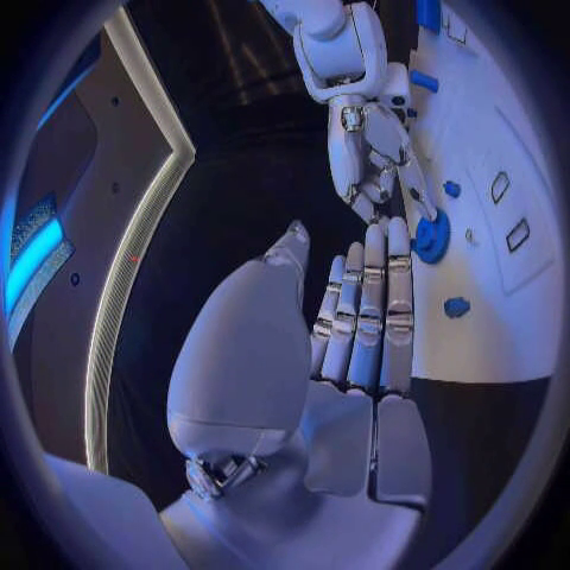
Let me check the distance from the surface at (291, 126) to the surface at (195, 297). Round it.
Just about 114 cm.

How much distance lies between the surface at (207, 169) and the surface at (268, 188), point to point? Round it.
Somewhere around 65 cm.

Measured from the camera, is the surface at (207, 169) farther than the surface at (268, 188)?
Yes

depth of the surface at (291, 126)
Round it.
I'd estimate 97 cm.

